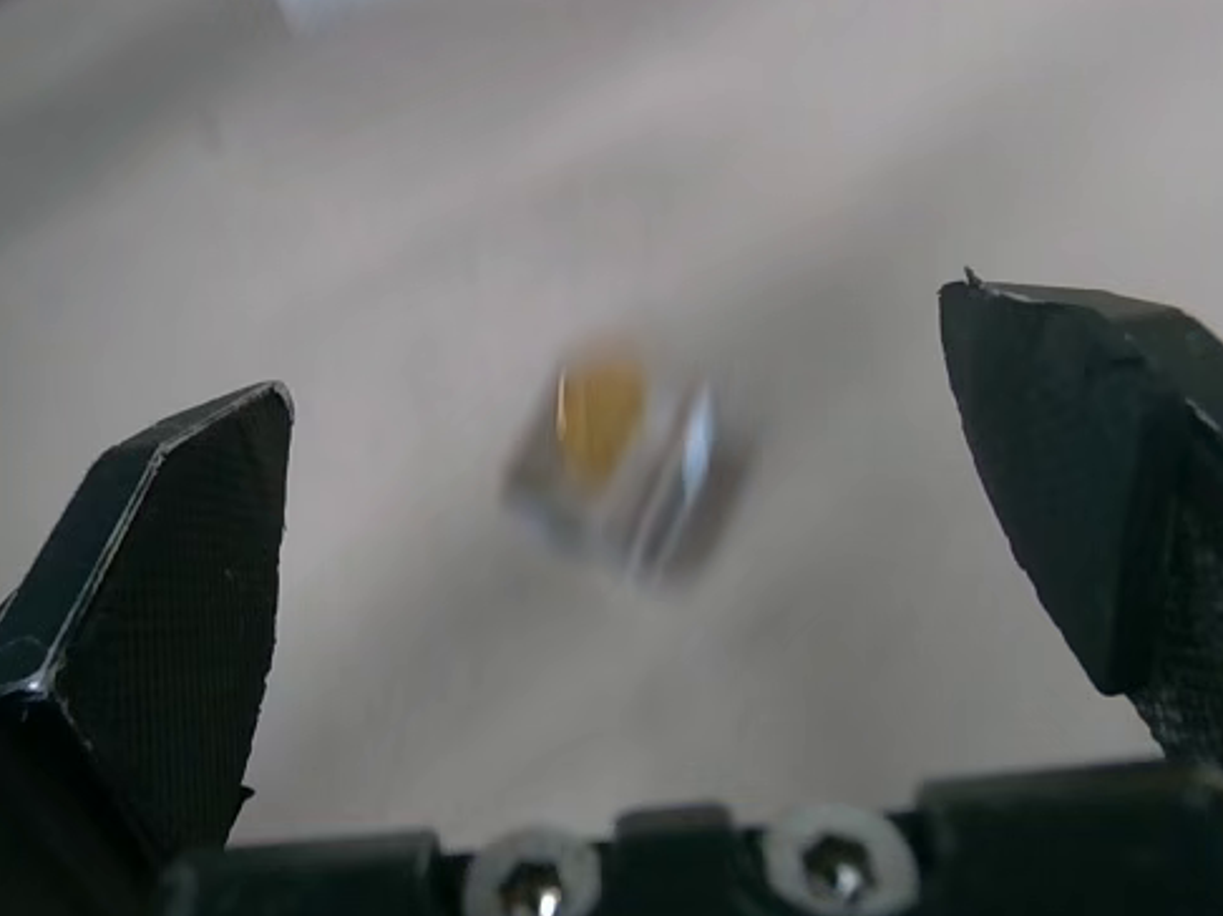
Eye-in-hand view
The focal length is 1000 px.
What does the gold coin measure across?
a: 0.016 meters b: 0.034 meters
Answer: a
